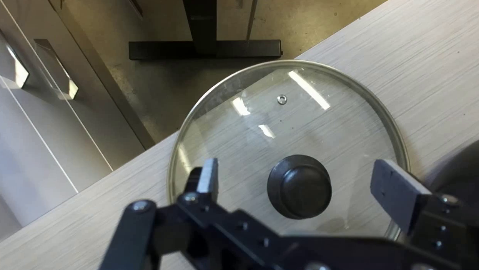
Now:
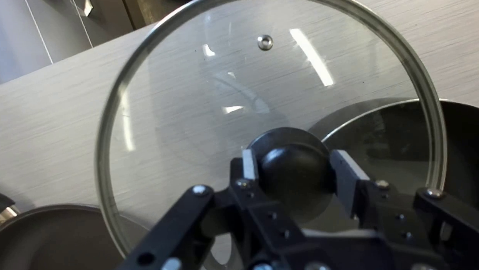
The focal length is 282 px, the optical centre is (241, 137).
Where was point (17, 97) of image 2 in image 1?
[67, 227]
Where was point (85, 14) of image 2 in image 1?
[71, 97]
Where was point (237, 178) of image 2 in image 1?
on the gripper
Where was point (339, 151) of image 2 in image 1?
moved
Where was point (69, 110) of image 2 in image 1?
hidden
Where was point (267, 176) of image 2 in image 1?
moved
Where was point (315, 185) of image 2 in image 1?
moved
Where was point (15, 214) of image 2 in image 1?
out of view
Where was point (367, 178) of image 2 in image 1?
on the gripper
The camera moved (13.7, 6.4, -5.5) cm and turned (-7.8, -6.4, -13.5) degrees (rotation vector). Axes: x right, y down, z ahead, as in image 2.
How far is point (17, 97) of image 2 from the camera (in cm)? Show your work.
Same point in image 1: (67, 227)
Lens distortion: small
Corrected for the turn = (67, 227) rotated by (7.8, 6.4, 13.5) degrees = (101, 147)
Parallax in x = 101 - 17 = 84 px
Pixels from centre = 101 - 241 = -140 px
Depth = (focal length × move right - pixels from centre × move ahead) / parallax = (282 × 13.7 - (-140) × (-5.5)) / 84 = (3863.4 - 770) / 84 = 3093.4 / 84 = 36.8 cm
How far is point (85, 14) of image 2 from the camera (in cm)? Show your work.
Same point in image 1: (71, 97)
Lens distortion: small
Corrected for the turn = (71, 97) rotated by (7.8, 6.4, 13.5) degrees = (124, 26)
Parallax in x = 124 - 85 = 39 px
Pixels from centre = 124 - 241 = -117 px
Depth = (focal length × move right - pixels from centre × move ahead) / parallax = (282 × 13.7 - (-117) × (-5.5)) / 39 = (3863.4 - 643.5) / 39 = 3219.9 / 39 = 82.6 cm
